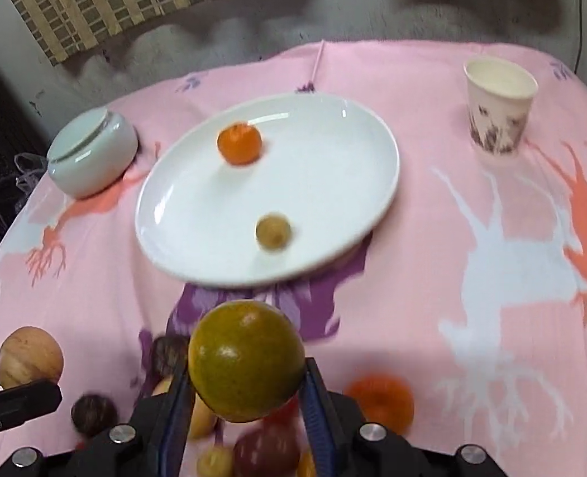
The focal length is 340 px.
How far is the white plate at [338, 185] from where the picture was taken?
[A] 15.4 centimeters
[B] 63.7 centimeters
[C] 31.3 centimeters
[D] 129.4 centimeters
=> C
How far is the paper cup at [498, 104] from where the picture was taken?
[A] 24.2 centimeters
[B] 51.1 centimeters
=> A
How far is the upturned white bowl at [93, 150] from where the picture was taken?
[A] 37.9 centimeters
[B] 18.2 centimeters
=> A
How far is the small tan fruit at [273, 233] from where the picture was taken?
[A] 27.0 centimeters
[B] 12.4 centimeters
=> A
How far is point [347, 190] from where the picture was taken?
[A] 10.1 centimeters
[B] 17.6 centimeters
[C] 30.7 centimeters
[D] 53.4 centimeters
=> C
